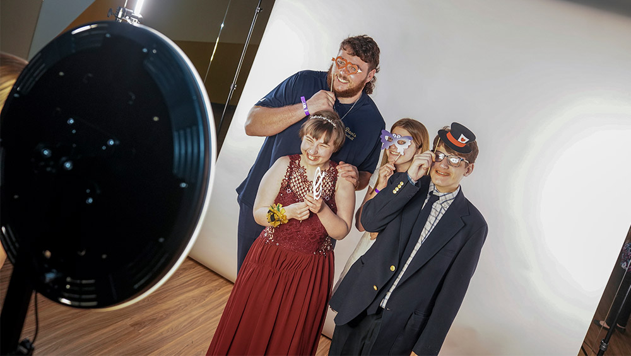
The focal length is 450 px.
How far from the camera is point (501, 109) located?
233 cm

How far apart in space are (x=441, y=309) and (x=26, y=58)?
2296mm

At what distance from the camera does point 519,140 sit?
229 cm

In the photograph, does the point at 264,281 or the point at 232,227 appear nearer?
the point at 264,281

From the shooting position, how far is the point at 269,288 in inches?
96.6

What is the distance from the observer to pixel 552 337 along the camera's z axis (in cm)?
222

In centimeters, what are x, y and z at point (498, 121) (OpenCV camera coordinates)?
(94, -29, 233)

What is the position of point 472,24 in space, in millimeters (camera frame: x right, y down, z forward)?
(847, -825, 2430)

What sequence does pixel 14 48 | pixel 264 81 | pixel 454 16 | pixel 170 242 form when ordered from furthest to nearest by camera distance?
pixel 264 81, pixel 454 16, pixel 14 48, pixel 170 242

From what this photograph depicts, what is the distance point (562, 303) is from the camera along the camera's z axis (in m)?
2.21

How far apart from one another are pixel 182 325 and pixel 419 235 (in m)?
1.58

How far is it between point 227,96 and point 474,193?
1.84m

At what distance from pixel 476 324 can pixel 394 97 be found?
1.30 meters

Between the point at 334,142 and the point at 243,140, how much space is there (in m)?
0.84

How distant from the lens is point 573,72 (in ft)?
7.31

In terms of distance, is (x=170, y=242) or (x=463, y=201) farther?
(x=463, y=201)

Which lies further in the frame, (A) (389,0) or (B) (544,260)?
(A) (389,0)

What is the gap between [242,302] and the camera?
2.50 meters

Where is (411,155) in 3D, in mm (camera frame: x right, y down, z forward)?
(519, -120, 2451)

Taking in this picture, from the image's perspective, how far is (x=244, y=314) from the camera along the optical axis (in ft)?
8.15

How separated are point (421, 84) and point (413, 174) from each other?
55cm

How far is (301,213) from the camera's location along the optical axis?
8.14 feet

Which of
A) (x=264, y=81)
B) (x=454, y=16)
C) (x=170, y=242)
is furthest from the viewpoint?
(x=264, y=81)
